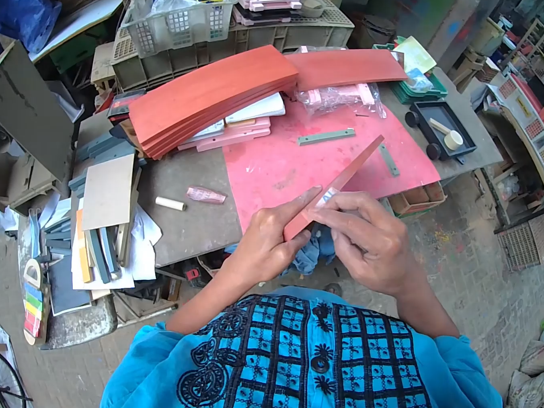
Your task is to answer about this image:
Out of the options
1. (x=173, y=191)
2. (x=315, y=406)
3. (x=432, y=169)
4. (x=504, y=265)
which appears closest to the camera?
(x=315, y=406)

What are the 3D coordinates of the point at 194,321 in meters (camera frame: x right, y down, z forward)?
(-0.108, 0.155, 0.293)

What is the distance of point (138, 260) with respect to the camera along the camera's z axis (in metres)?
0.53

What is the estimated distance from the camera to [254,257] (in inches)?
10.49

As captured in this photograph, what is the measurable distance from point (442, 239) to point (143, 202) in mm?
1680

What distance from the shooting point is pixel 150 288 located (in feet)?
3.48

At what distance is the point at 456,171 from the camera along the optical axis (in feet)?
2.24

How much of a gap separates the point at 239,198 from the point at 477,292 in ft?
5.88

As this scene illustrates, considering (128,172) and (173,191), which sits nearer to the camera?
(128,172)

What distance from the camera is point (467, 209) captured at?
4.728 feet

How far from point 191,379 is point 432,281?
5.054 feet

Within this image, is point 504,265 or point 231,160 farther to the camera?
point 504,265

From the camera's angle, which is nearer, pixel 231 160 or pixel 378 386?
pixel 378 386

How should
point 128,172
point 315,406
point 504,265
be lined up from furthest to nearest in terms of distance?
point 504,265, point 128,172, point 315,406

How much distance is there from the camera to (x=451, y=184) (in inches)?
58.21

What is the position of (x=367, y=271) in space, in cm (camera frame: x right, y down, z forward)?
(9.0, 6.3, 21.5)

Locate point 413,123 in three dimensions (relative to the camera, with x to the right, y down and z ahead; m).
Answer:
(0.476, -0.287, 0.715)

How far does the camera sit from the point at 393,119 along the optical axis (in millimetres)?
712

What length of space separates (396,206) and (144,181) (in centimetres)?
86.6

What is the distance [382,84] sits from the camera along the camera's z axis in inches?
31.67

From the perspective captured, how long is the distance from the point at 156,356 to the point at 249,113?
539 mm

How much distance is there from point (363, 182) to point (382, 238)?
0.46 meters

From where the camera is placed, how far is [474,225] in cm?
137.3
